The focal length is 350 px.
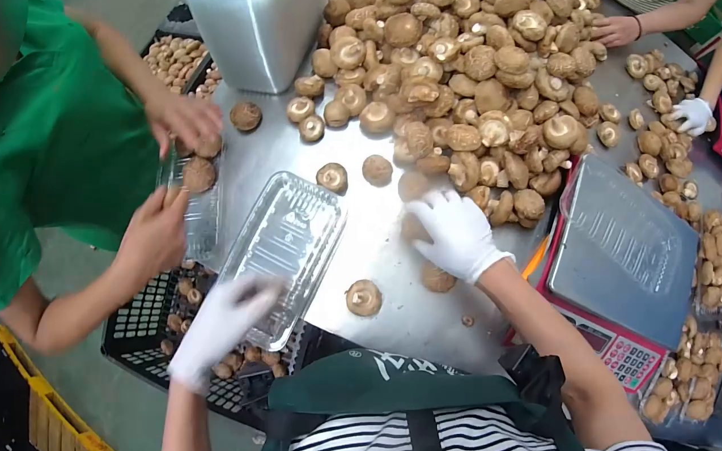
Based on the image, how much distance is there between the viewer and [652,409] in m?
0.389

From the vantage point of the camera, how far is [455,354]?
0.482 metres

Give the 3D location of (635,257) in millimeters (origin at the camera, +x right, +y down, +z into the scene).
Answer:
(395, 45, 387)

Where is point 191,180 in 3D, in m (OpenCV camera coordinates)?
(-0.266, -0.070, 0.494)

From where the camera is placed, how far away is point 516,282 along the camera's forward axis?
357 mm

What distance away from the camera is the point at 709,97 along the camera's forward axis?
18.29 inches

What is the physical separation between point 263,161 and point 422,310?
336mm

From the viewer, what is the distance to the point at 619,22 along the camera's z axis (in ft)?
1.735

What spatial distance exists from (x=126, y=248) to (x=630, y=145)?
86.4 cm

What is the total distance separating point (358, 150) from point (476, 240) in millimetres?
241

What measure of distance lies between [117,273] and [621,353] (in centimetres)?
69.1

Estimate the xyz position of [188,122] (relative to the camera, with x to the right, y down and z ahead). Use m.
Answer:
(-0.238, -0.139, 0.418)

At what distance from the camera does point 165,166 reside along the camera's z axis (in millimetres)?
526

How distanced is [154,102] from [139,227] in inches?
7.68

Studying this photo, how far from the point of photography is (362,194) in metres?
0.522

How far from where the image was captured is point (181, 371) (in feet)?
0.960

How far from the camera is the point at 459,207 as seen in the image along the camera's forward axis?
1.361ft

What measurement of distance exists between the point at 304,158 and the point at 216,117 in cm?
15.3
